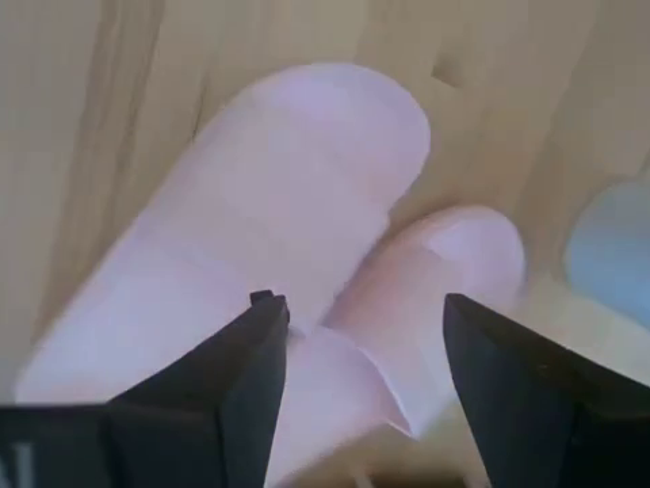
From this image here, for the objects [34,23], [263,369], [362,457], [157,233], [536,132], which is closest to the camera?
[263,369]

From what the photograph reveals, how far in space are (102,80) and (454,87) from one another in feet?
0.604

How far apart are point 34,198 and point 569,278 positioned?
0.346 metres

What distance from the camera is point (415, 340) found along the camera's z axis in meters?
0.239

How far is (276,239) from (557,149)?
0.194m

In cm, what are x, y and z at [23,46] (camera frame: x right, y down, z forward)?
(-12.9, -8.5, 18.9)

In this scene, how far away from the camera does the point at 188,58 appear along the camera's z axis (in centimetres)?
20.9

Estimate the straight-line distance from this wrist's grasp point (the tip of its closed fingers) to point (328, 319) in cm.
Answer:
14.4

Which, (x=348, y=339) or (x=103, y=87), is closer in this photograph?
(x=103, y=87)

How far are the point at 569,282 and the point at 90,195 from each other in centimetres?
32.6

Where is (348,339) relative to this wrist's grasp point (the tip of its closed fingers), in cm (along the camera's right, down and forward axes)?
(0.1, 3.4, 12.9)

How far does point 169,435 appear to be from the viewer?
0.043 meters

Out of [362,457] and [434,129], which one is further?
[362,457]

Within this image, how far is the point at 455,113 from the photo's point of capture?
257 millimetres

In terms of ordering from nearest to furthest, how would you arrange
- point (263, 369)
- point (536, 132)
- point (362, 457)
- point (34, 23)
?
point (263, 369) < point (34, 23) < point (536, 132) < point (362, 457)

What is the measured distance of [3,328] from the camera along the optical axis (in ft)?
0.741

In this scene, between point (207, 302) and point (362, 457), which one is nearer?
point (207, 302)

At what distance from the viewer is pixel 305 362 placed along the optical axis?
0.250 m

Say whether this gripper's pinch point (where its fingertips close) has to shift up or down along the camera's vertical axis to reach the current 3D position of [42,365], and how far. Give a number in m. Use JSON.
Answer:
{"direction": "down", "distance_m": 0.047}

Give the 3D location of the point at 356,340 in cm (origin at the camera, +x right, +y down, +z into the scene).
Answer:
(1.7, 5.2, 23.6)

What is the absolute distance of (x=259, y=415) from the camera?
0.254 feet

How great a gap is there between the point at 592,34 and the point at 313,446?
0.298 metres

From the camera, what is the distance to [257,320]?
0.087 meters

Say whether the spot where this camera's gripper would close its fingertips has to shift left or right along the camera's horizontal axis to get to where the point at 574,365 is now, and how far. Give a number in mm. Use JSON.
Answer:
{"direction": "right", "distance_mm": 28}

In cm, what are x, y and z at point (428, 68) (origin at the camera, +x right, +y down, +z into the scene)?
(5.8, -9.8, 24.4)

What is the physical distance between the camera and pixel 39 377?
0.239 m

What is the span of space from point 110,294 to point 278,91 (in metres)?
0.139
